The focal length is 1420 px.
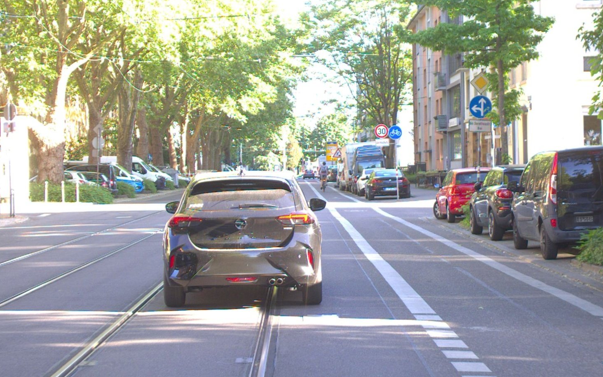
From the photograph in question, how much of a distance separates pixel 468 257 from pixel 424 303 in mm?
8112

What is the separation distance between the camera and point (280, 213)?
1441cm

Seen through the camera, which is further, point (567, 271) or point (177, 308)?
point (567, 271)

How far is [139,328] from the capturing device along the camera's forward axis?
43.9 feet

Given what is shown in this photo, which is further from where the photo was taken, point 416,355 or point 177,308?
point 177,308

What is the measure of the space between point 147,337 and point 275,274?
2.05 meters

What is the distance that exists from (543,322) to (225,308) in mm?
3391

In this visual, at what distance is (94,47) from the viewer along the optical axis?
79.0m

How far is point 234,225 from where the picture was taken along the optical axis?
14325 mm

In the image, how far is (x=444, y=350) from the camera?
11.6 m

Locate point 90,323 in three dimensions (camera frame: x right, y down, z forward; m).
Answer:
(-2.03, 1.29, 13.65)

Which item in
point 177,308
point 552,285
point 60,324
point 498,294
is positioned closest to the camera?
point 60,324

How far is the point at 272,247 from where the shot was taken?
14326 mm

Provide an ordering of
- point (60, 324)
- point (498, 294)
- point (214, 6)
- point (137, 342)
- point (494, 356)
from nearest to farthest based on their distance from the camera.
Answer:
point (494, 356)
point (137, 342)
point (60, 324)
point (498, 294)
point (214, 6)

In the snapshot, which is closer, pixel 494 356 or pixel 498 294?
pixel 494 356

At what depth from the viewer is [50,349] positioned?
11.8 meters

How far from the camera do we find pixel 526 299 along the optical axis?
16295 millimetres

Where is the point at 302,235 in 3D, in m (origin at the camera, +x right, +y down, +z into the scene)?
(0.01, 0.48, 14.46)

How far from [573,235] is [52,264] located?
27.1 feet

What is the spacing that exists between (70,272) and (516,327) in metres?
8.84

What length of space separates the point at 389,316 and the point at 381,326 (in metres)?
0.80

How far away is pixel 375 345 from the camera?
469 inches

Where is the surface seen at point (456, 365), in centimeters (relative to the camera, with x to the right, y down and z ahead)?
(120, 135, 1090)
